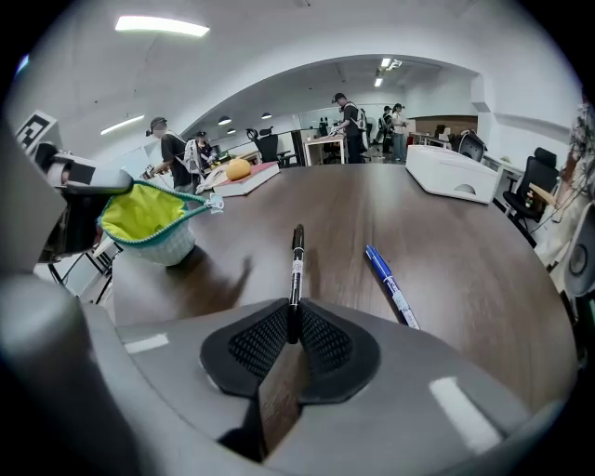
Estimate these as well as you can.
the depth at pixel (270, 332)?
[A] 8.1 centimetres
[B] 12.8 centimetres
A
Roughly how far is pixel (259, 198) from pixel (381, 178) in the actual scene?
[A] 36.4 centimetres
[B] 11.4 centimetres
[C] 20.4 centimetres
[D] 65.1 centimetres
A
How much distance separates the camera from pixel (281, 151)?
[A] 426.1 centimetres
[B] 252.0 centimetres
B
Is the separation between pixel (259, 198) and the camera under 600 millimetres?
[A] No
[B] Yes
B
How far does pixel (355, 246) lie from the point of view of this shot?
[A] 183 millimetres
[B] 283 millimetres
A
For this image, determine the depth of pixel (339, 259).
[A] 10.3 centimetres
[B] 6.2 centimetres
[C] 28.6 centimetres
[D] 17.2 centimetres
D
